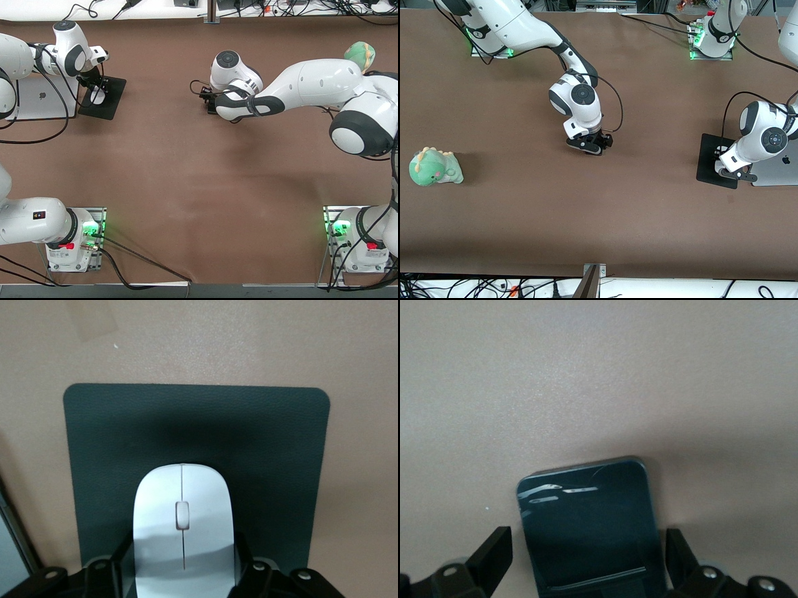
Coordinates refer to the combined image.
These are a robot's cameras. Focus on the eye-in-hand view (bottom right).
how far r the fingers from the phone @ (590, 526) ~1.0 inches
